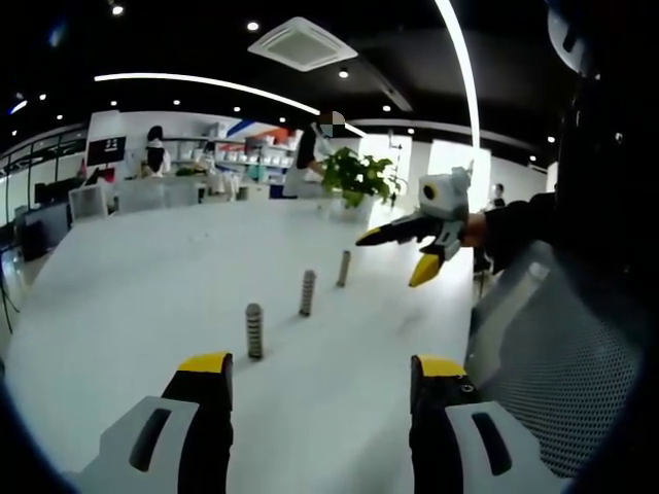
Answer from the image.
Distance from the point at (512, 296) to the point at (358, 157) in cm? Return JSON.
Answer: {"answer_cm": 81.6}
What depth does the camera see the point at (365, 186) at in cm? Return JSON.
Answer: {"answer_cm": 87.4}
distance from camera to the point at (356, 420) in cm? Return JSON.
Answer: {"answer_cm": 13.5}
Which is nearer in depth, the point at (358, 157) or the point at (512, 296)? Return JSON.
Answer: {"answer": "point at (512, 296)"}
